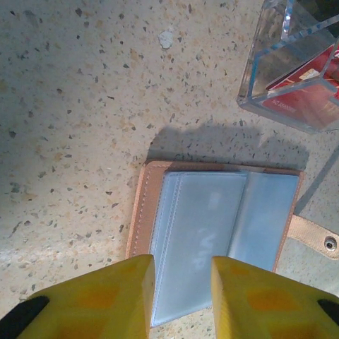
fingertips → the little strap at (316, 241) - 0.184 metres
